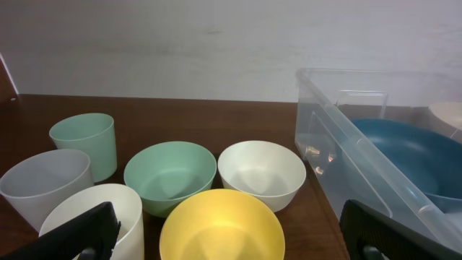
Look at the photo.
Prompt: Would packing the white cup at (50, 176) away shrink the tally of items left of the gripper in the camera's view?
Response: yes

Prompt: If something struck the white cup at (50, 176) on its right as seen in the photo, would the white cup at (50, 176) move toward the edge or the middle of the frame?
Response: the edge

